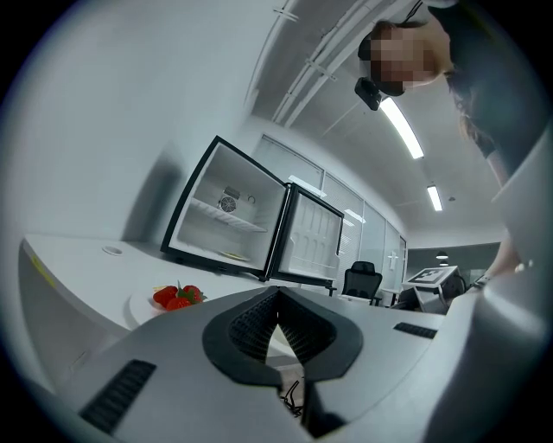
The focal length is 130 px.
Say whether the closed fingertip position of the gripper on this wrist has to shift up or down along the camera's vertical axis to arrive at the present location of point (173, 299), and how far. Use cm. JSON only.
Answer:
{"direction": "down", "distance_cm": 3.9}

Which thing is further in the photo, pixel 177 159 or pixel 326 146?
pixel 326 146

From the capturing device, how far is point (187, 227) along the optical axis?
0.537 m

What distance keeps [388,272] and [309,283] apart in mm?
3494

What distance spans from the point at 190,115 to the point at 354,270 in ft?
7.217

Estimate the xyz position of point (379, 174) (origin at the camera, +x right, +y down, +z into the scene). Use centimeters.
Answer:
(278.2, -130.1, 284.7)

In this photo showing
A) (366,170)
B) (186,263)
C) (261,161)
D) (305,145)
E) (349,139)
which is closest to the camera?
(186,263)

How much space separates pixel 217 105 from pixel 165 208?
2.158 feet

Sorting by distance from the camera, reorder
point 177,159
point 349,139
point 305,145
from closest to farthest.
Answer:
point 177,159 < point 305,145 < point 349,139

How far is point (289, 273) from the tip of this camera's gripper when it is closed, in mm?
482

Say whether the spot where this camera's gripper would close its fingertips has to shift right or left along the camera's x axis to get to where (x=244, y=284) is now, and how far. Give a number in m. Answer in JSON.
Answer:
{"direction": "left", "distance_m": 0.119}

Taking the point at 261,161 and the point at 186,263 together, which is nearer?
the point at 186,263

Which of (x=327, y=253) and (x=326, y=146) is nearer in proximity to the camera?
(x=327, y=253)

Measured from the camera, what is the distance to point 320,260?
671 millimetres

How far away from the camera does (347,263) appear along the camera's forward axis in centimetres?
198.1

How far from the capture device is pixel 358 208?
7.329 ft

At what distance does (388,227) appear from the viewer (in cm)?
273.3

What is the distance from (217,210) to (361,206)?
265.2 centimetres

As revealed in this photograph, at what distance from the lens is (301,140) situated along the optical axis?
6.147ft

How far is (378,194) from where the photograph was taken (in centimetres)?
266.8

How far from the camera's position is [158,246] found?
18.38 inches

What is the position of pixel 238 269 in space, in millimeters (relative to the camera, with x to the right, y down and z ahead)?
(-147, 182, 483)

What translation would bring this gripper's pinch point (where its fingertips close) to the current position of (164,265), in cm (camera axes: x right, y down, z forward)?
(-32.5, 6.8, 18.8)

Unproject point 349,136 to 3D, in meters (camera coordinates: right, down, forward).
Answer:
(1.545, -1.818, 2.239)

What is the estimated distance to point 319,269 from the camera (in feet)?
2.109

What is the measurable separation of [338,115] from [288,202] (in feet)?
8.305

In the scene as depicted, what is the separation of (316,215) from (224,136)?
1.063 meters
